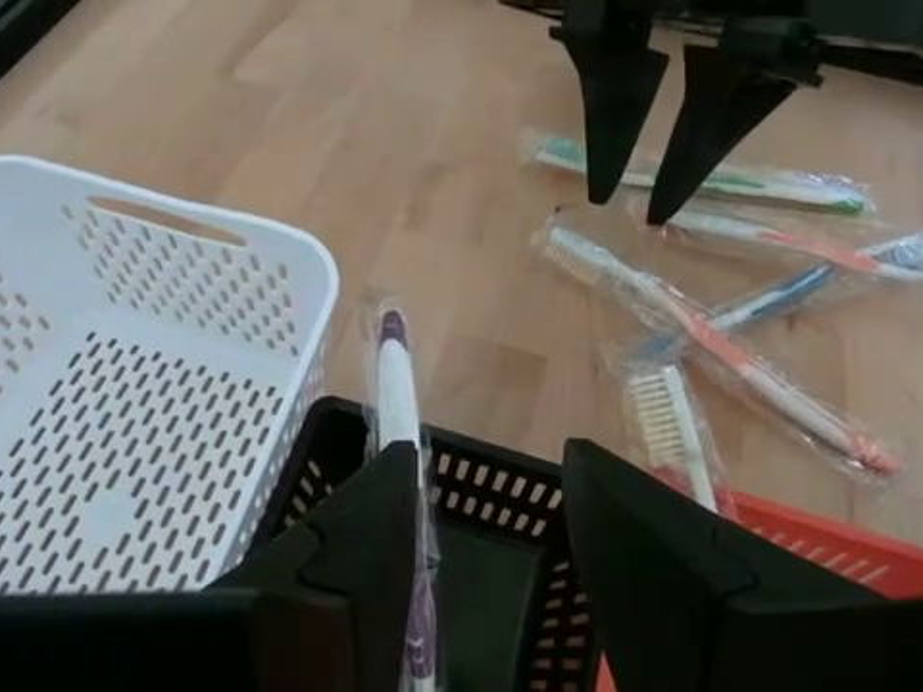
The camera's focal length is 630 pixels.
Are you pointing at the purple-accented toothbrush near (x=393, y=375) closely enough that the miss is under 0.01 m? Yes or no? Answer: no
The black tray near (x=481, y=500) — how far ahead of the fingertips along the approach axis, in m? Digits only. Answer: 0.108
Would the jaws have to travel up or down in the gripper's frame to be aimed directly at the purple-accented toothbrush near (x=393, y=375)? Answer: down
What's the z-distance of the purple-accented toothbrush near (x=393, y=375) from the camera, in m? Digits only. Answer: 0.205
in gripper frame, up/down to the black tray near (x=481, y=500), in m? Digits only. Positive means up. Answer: -0.079
